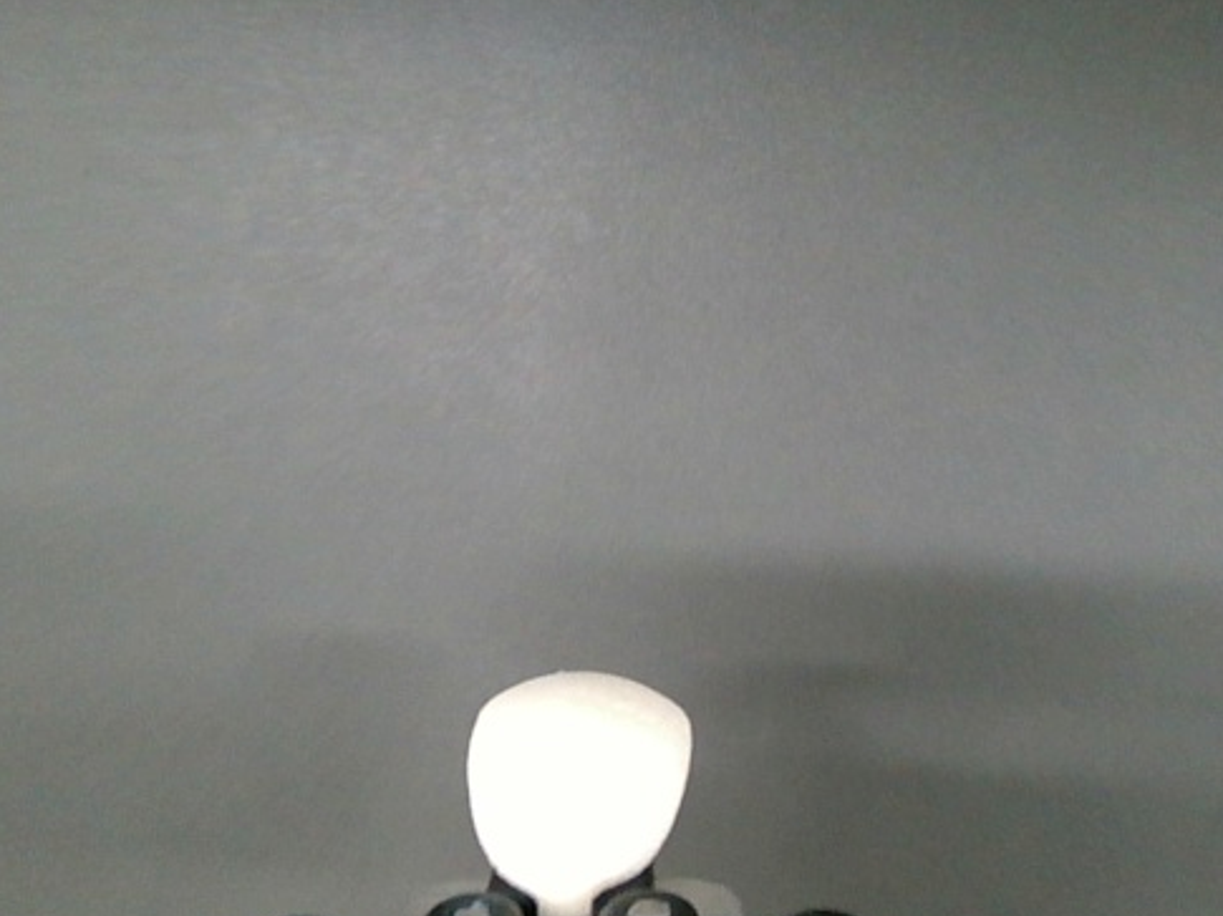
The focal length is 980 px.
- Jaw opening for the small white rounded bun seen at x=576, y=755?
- Roughly 3.3 cm.
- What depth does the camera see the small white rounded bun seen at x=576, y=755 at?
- Maybe 14.8 cm.
